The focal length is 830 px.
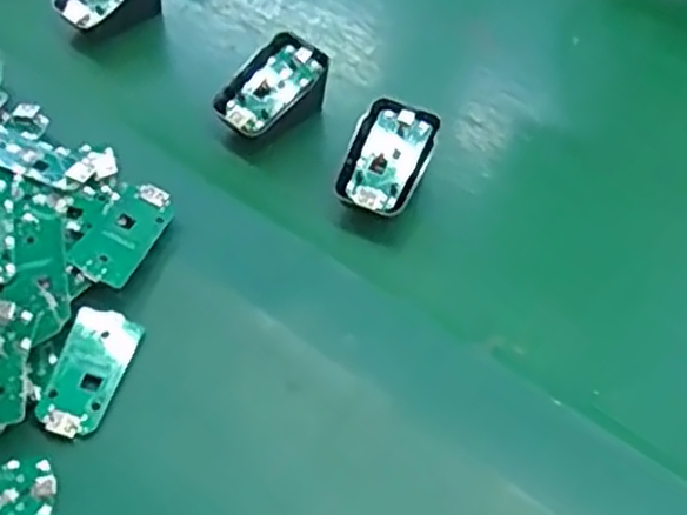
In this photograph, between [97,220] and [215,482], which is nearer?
[215,482]

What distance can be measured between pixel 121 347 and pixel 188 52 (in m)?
0.239

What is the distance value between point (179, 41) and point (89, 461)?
0.309 meters

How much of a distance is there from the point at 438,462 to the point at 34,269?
216 millimetres

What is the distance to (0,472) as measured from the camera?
36.9 cm

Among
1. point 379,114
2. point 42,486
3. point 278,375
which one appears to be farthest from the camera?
point 379,114

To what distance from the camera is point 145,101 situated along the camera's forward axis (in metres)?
0.532

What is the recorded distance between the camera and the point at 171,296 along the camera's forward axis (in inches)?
16.78

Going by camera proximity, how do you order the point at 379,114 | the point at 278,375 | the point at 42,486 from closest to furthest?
the point at 42,486 < the point at 278,375 < the point at 379,114

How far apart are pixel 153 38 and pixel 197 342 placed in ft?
0.858

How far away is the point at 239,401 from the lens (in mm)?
396

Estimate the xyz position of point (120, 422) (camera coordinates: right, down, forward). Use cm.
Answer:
(-10.4, 7.7, 38.8)

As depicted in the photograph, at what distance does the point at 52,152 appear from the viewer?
0.464 m

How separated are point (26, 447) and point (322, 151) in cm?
24.7

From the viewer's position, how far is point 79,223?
434 mm

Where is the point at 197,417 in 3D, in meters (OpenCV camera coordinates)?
(-0.069, 0.075, 0.390)

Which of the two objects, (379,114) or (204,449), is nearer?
(204,449)

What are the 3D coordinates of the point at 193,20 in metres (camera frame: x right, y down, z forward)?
(-0.105, -0.166, 0.584)

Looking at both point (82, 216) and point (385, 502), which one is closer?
point (385, 502)

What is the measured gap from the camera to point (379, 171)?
1.532 ft

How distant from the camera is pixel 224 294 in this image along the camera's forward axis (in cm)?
43.1

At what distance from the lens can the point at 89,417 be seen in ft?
1.267

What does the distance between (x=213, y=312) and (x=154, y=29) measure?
0.254 meters
